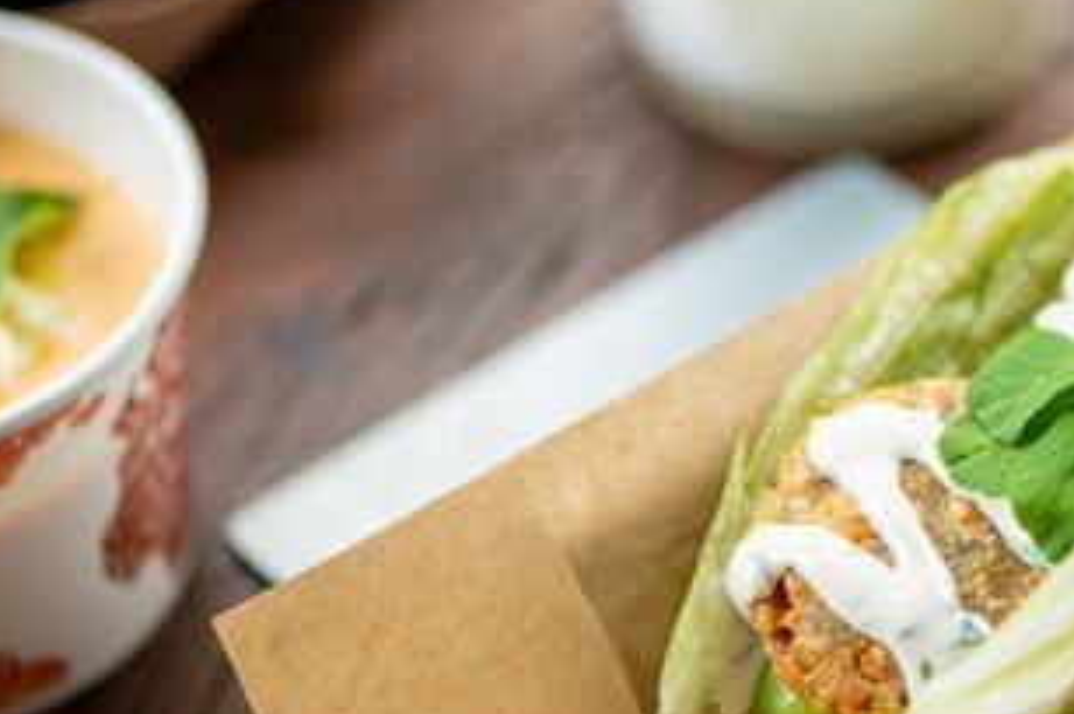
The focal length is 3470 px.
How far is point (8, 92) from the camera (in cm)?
61.4
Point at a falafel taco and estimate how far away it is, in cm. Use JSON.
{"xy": [1040, 484], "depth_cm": 50.3}
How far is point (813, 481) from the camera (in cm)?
52.0
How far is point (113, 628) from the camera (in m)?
0.586
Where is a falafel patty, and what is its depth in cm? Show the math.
Location: (834, 642)
Opposite edges: (809, 705), (963, 383)
Size in the image = √((963 - 809)² + (705 - 383)²) = 357 px
Actual size ≈ 5.2 cm
Distance = focal length × actual size / size in the image = 3470 × 5.2 / 357 = 50.5 cm
